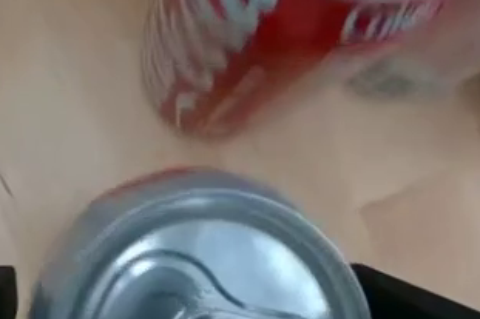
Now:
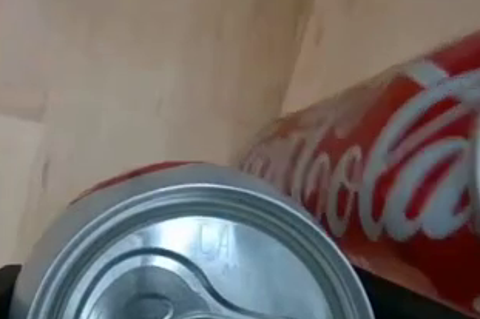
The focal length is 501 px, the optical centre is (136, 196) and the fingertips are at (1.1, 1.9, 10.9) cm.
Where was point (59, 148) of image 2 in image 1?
[2, 157]
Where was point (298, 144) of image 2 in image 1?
[156, 19]
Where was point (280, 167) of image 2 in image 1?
[158, 48]
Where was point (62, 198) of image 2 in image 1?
[36, 201]
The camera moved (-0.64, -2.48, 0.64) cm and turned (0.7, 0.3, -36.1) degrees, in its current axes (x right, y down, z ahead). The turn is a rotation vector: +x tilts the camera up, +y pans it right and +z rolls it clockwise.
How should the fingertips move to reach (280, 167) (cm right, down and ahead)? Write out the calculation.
Match in image 1: (158, 48)
Lens distortion: small
Without the rotation = (158, 48) rotated by (-0.7, -0.3, 36.1) degrees = (236, 95)
Shift in y = 95 − 167 = -72 px
Pixels from centre = 95 − 196 = -101 px
Depth = (focal length × move down − pixels from centre × move ahead) ÷ shift = (501 × (-2.48) − (-101) × 0.64) ÷ (-72) = (-1242.48 − (-64.64)) ÷ (-72) = -1177.84 ÷ (-72) = 16.4 cm
Right of the camera = (x − centre x) × depth ÷ focal length = (280 − 136) × 16.4 ÷ 501 = 4.7 cm
Down from the camera = (y − centre y) × depth ÷ focal length = (167 − 196) × 16.4 ÷ 501 = -0.9 cm
Offset = (right, down, depth) − fingertips = (4.7, -0.9, 16.4) − (1.1, 1.9, 10.9) = (3.6, -2.8, 5.5) cm
Would the fingertips close on that exact spot? no
